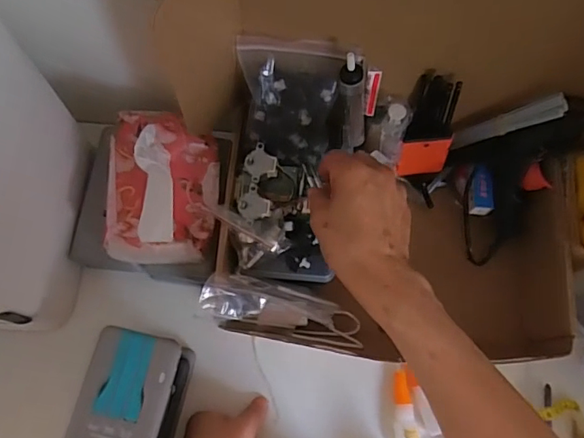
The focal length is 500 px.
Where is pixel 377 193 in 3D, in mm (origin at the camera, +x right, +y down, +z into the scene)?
(61, -18, 355)

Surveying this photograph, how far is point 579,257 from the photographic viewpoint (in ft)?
1.43

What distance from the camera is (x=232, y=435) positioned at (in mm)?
411

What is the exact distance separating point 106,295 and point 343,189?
0.29 metres

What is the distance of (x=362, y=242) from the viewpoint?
1.114 feet

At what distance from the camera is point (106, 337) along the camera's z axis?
1.305ft

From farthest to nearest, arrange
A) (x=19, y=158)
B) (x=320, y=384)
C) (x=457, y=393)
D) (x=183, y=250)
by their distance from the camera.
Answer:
(x=320, y=384), (x=183, y=250), (x=19, y=158), (x=457, y=393)

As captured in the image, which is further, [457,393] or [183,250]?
[183,250]

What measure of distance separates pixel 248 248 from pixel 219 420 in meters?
0.15

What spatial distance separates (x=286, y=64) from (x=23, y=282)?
0.28 meters

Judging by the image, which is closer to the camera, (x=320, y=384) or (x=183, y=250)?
(x=183, y=250)

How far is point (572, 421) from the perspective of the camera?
475 millimetres

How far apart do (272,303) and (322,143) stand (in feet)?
0.51

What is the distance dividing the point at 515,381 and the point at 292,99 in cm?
34.3

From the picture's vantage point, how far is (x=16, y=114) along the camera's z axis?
370 millimetres

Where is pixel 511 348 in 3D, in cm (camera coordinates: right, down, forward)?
(22.1, 13.0, 50.6)

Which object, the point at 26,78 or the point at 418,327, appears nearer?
the point at 418,327

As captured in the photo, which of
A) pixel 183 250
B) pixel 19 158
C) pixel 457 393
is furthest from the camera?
pixel 183 250

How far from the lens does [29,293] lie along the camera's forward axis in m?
0.41

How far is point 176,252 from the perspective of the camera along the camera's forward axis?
43.3 cm

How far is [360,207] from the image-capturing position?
1.141ft

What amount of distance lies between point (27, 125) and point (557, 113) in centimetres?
43.7

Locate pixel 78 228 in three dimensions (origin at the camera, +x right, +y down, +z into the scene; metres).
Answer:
(-0.206, 0.009, 0.475)
